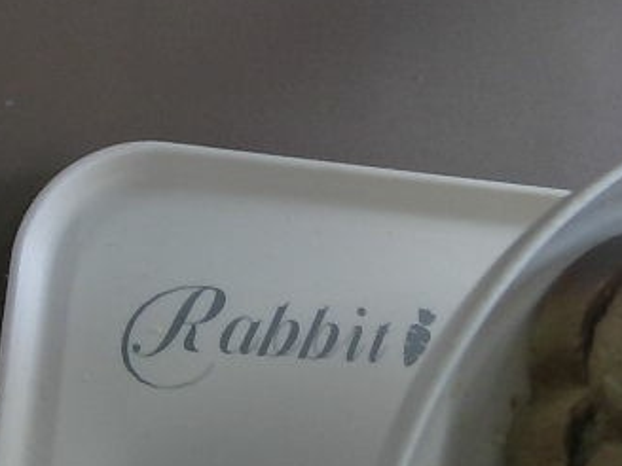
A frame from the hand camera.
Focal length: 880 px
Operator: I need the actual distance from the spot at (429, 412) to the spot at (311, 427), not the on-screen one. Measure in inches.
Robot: about 3.0 inches
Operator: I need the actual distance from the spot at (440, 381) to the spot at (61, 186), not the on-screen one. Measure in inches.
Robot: about 4.3 inches
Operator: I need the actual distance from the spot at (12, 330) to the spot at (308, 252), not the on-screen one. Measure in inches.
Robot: about 3.2 inches
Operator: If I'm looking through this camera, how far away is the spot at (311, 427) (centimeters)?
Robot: about 23.9 centimeters
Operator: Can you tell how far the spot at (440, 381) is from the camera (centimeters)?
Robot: about 16.9 centimeters
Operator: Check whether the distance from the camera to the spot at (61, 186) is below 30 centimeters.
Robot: yep
